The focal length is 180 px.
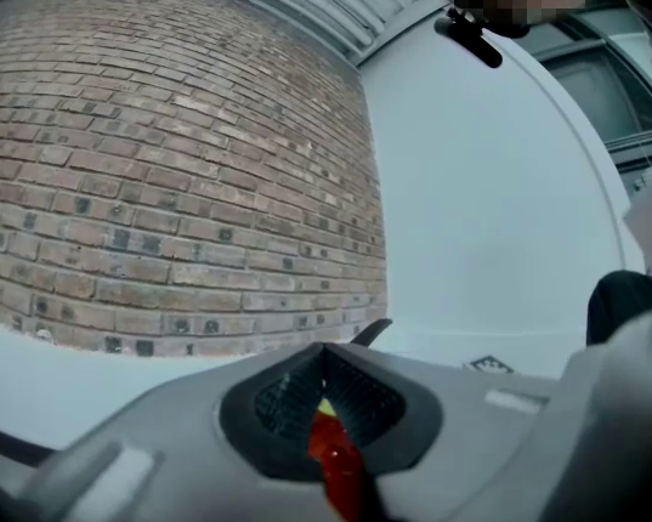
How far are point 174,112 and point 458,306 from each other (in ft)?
4.094

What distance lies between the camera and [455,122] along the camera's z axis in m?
0.727

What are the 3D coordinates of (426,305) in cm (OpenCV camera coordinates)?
(46.8, 20.7, 78.6)

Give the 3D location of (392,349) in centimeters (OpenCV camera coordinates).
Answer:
(33.5, 44.0, 84.5)

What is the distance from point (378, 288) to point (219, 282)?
0.700m

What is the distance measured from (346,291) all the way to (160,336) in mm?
618

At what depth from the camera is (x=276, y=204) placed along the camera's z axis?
1.825 ft

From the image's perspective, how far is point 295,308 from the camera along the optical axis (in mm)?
562

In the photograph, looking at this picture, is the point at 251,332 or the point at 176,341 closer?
the point at 176,341

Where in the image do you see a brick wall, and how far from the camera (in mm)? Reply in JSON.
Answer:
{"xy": [163, 188], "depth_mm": 337}

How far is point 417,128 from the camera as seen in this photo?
885mm

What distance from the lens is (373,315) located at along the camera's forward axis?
0.825 m

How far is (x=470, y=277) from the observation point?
0.673 m

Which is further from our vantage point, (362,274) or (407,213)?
(407,213)

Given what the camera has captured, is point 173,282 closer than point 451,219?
Yes

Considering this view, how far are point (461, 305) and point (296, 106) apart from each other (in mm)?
1137

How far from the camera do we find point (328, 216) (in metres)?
0.706

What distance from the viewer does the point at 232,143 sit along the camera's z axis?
0.467 meters
